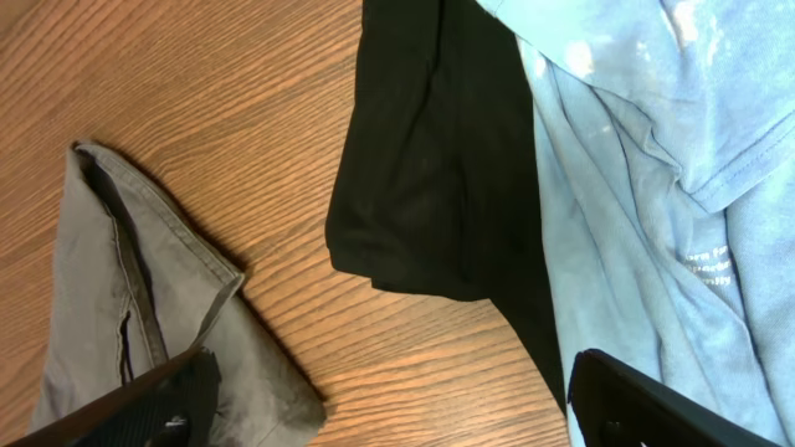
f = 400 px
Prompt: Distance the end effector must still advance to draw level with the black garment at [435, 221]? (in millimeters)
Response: 163 mm.

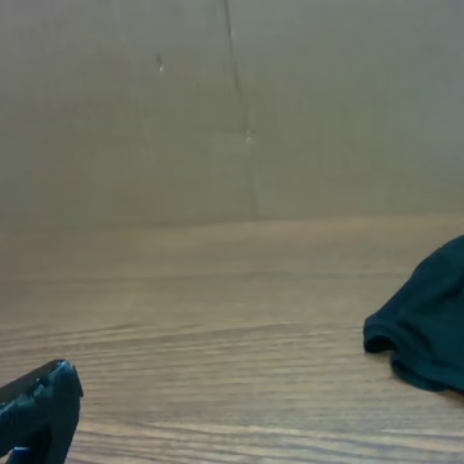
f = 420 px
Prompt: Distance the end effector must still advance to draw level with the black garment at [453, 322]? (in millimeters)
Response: 220 mm.

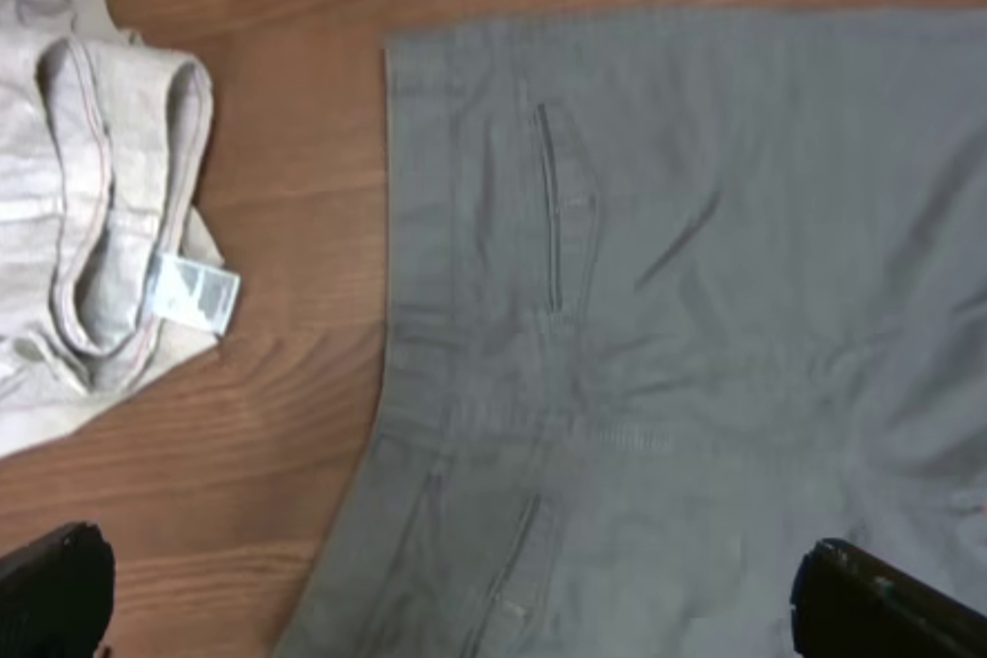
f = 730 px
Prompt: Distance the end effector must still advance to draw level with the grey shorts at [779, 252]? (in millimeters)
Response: 350 mm.

